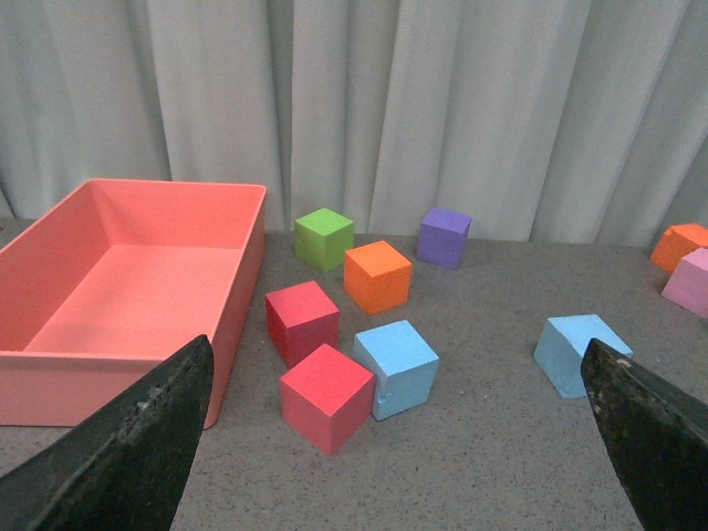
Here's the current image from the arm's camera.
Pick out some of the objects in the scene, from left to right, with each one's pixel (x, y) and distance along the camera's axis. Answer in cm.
- pink plastic bin: [118, 276]; 58.3 cm
- red cube: [301, 318]; 44.4 cm
- green cube: [323, 236]; 58.6 cm
- red cube: [326, 397]; 36.2 cm
- orange cube: [377, 277]; 51.9 cm
- light blue cube: [403, 365]; 39.4 cm
- purple cube: [444, 233]; 61.7 cm
- light blue cube: [562, 346]; 44.8 cm
- gray curtain: [572, 121]; 64.1 cm
- orange cube: [677, 241]; 65.0 cm
- pink cube: [687, 287]; 58.8 cm

